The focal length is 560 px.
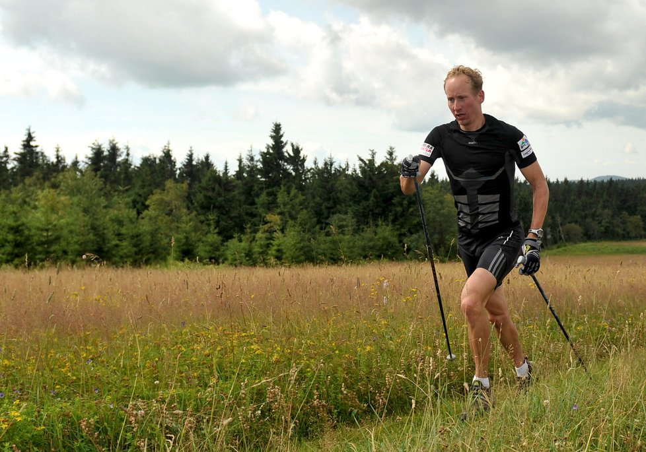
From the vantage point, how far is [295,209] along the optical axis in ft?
169

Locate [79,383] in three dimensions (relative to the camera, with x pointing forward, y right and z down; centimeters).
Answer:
(423, -185, 119)

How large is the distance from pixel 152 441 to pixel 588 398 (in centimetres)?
276

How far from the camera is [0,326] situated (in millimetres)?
5336

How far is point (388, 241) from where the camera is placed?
4681 centimetres

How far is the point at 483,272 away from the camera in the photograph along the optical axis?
4.38 m

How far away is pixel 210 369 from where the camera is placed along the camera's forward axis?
4.46 metres

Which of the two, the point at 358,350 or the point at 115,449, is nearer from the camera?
the point at 115,449

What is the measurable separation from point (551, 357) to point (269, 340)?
2.85 metres

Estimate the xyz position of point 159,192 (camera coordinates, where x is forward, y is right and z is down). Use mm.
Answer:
(61000, -17907, -3690)

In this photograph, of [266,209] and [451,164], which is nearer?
[451,164]

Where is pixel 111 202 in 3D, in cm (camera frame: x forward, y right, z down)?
(5547, -2102, -230)

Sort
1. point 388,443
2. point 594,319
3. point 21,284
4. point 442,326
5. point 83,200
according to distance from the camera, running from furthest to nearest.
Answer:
point 83,200 > point 21,284 > point 594,319 > point 442,326 > point 388,443

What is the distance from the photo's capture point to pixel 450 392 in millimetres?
4926

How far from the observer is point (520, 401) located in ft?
11.5

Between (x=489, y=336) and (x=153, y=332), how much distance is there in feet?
10.2

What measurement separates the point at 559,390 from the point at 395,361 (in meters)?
1.41

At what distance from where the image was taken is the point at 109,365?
446 cm

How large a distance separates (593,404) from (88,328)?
4.46 meters

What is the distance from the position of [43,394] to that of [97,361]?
2.14 feet

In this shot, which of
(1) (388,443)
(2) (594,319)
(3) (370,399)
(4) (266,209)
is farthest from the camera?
(4) (266,209)

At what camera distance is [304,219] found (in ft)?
156

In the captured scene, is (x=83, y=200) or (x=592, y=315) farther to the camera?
(x=83, y=200)
